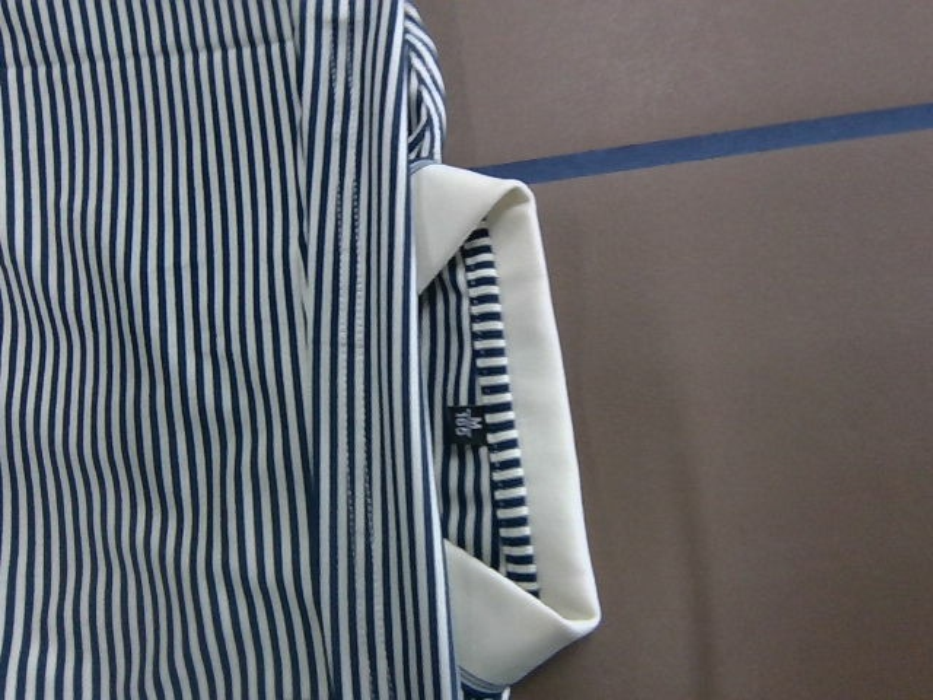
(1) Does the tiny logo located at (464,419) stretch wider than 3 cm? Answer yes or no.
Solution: No
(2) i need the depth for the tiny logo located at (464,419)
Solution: I'd say 24.3 cm.
